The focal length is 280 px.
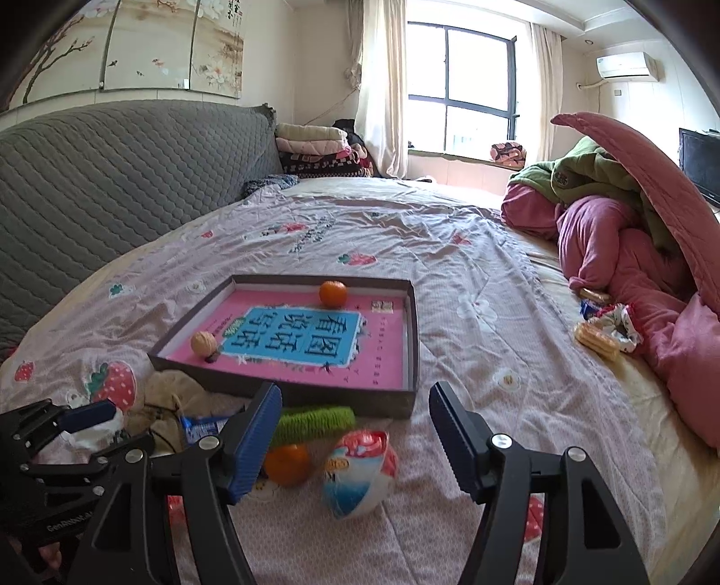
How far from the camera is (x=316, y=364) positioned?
0.969 feet

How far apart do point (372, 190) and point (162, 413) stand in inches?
51.18

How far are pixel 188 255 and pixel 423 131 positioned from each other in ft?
10.93

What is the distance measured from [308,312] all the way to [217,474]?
1.086ft

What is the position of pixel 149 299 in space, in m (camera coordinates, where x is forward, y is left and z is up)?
(0.409, 0.389, 0.030)

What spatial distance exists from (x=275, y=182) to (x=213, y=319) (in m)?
1.26

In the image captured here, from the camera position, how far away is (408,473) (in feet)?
0.62

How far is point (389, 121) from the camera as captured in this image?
7.050 feet

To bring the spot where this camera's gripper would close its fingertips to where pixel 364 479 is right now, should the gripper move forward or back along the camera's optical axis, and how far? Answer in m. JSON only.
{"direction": "forward", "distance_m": 0.021}

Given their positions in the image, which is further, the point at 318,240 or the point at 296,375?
the point at 318,240

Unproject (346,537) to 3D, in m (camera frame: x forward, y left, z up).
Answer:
(0.150, 0.008, -0.159)

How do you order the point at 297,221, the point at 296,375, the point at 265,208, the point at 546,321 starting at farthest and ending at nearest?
the point at 265,208
the point at 297,221
the point at 546,321
the point at 296,375

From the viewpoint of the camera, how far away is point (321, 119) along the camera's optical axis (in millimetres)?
2279

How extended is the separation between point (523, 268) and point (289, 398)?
0.53 metres

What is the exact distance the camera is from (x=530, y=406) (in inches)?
9.51

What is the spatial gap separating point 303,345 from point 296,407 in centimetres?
9.2

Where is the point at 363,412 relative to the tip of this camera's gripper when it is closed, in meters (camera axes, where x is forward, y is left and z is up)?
(0.109, -0.005, -0.051)

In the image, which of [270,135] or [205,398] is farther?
[270,135]

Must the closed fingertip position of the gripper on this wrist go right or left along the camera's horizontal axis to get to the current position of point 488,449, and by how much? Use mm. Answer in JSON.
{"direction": "right", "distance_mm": 39}

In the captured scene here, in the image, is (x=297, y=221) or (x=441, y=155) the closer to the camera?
(x=297, y=221)

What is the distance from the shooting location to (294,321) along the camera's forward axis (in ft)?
1.21

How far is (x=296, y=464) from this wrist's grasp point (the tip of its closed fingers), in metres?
0.11

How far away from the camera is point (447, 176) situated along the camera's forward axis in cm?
253.7

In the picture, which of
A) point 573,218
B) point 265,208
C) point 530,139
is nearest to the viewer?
point 573,218

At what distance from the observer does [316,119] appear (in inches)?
89.75

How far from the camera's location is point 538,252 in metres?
0.64

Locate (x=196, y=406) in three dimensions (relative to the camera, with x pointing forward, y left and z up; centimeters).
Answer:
(21.5, 14.9, -8.4)
